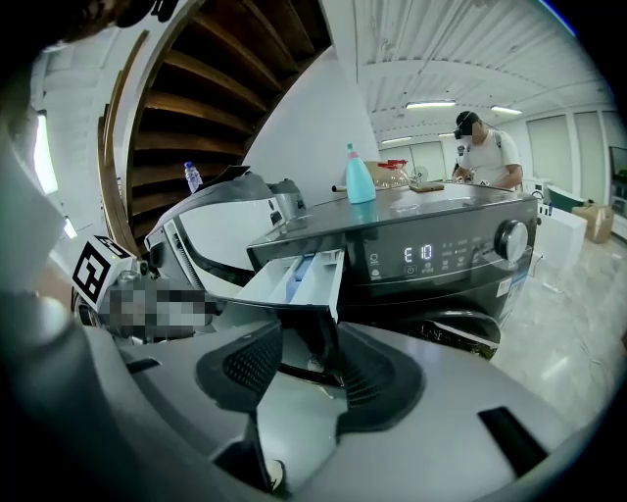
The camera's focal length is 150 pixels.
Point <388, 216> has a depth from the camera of 19.9 cm.
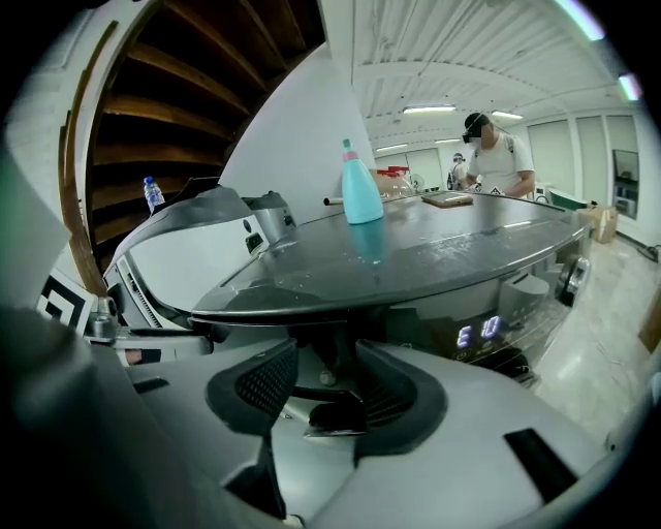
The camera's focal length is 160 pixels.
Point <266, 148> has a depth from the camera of 122.7 cm.
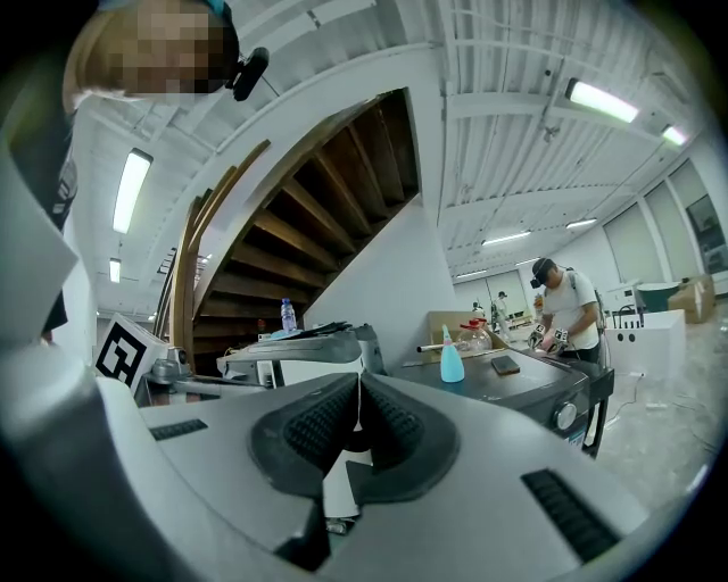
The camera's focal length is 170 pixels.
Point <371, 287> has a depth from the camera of 193.0 cm.
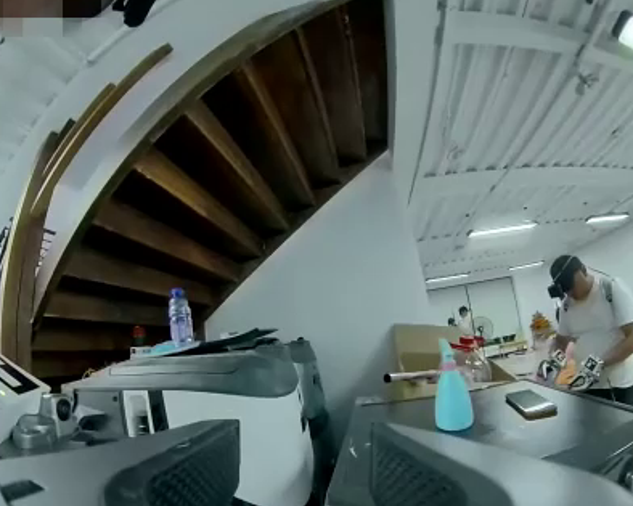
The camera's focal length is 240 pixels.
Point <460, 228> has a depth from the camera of 389.4 cm.
